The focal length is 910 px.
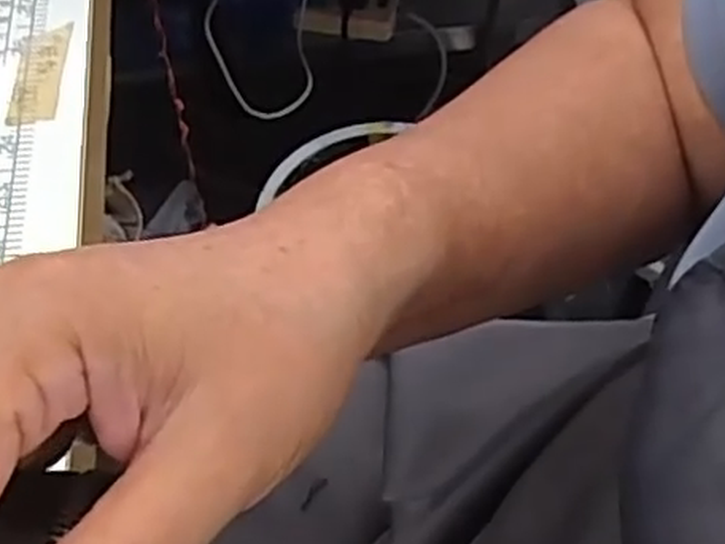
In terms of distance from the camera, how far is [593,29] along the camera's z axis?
0.333 metres

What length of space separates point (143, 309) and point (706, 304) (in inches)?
6.12

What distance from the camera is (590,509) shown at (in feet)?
1.020

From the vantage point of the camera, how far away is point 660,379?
257 mm

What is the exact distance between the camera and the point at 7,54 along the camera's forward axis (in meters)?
0.360

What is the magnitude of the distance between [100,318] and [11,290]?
16 mm

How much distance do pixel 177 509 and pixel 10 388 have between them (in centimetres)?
3.8

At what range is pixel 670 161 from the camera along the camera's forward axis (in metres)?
0.316

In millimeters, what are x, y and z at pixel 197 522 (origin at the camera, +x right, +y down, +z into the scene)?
(-31, 46, 172)

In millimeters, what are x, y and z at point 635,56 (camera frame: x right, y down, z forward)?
(95, -75, 316)

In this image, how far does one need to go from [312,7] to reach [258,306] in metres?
0.916

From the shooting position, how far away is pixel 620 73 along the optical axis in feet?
1.018

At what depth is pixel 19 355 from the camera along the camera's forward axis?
15.8cm

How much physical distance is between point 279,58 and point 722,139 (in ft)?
2.708

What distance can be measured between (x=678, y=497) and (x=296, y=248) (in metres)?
0.114

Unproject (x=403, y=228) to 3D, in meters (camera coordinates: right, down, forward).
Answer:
(0.010, -0.011, 0.223)

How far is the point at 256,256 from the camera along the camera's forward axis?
192 mm

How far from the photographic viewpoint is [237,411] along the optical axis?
0.178 metres
